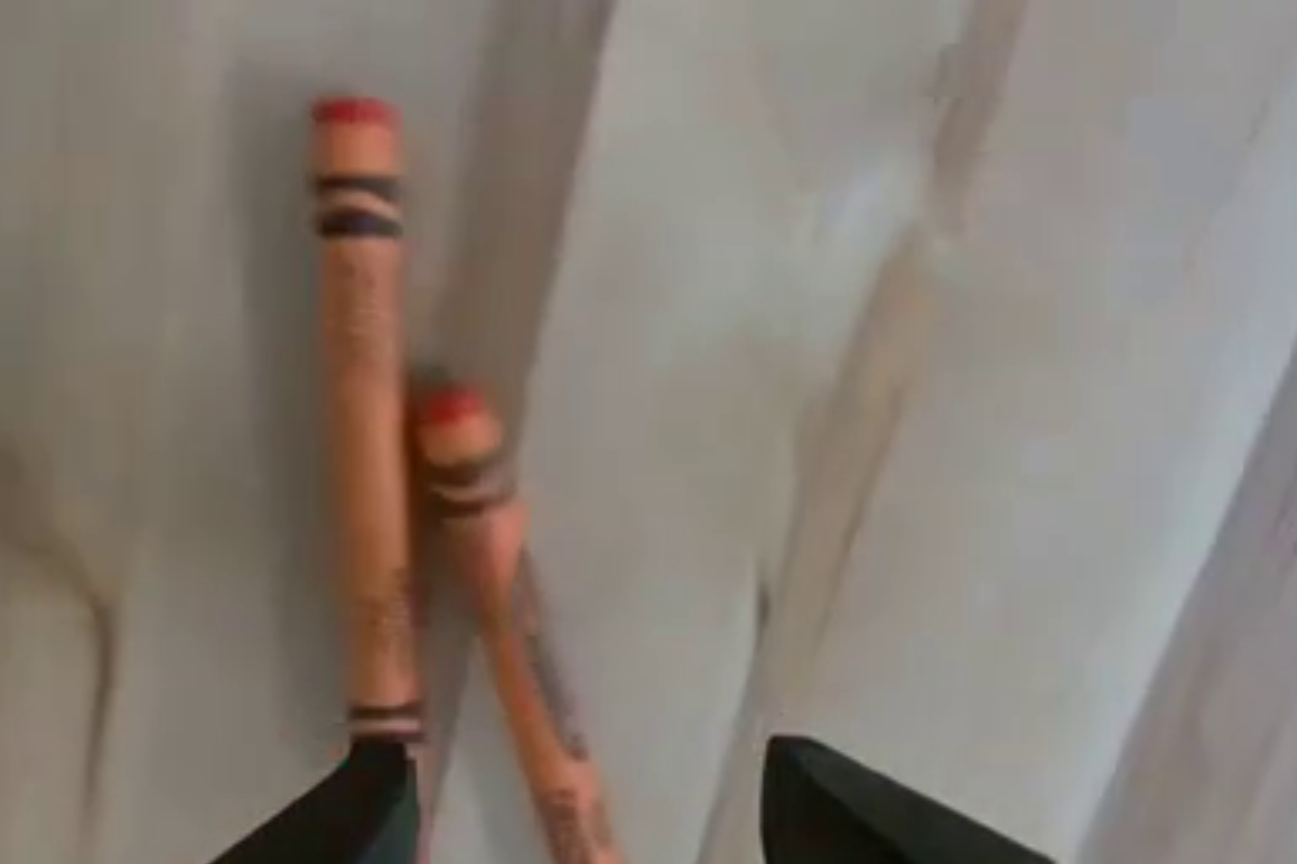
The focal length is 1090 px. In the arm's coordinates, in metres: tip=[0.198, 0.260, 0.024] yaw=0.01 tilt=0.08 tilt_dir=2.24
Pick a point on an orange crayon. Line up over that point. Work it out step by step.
Orange crayon: pixel (472, 499)
Where the gripper would land: (599, 666)
Gap right in the picture ≈ -0.015 m
Gap up in the picture ≈ 0.022 m
Picture right, in the arm's axes = (cos(yaw), sin(yaw)) = (cos(0.01), sin(0.01)) = (1.000, 0.010)
Picture up, in the arm's axes = (-sin(yaw), cos(yaw)) = (-0.010, 1.000)
Move = gap right · picture right + gap up · picture up = -0.015 · (1.000, 0.010) + 0.022 · (-0.010, 1.000) = (-0.015, 0.022) m
Target = tip + move = (0.198, 0.260) + (-0.015, 0.022) = (0.183, 0.282) m
Distance to move = √((-0.015)² + 0.022²) = 0.027 m
Lined up before the move (within 0.02 m)? 0.027 ≥ 0.02, so no
